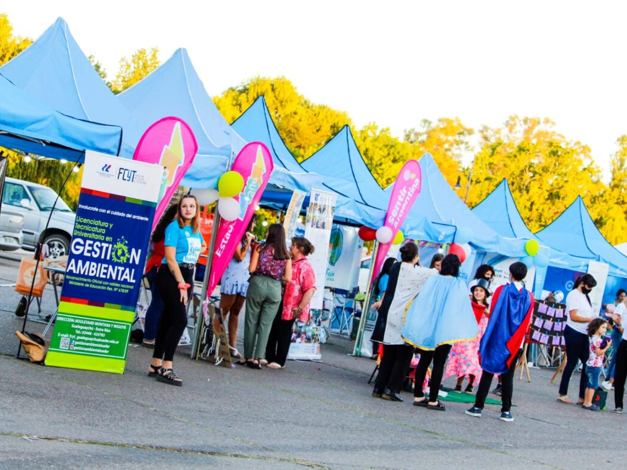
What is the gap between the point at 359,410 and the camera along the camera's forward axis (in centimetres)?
833

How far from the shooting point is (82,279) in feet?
25.5

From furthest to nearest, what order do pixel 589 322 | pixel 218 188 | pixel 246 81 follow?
1. pixel 246 81
2. pixel 589 322
3. pixel 218 188

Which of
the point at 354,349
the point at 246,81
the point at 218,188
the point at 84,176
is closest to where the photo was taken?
the point at 84,176

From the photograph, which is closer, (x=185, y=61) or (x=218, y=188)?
(x=218, y=188)

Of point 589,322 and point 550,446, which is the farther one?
point 589,322

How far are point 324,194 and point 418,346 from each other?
11.4 ft

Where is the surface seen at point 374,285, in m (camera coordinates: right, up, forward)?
(0.97, -0.79, 12.72)

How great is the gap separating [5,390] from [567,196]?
118ft

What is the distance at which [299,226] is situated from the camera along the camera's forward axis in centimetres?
1267

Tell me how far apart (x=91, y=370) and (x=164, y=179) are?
209cm

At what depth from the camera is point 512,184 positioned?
4033cm

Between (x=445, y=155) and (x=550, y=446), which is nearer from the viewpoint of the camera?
(x=550, y=446)

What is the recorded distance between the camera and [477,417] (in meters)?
9.22

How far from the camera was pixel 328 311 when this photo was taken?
49.5 ft

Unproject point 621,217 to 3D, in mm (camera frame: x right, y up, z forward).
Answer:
(18968, 1097, 49603)

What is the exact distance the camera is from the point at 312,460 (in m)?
5.75

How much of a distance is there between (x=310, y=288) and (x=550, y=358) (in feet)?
34.4

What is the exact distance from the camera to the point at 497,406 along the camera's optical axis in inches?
416

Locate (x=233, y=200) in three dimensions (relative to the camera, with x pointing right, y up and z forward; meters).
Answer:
(-0.95, 0.41, 9.60)

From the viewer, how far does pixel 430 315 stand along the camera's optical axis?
357 inches

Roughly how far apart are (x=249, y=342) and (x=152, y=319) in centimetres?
130

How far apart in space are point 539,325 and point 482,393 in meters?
5.80
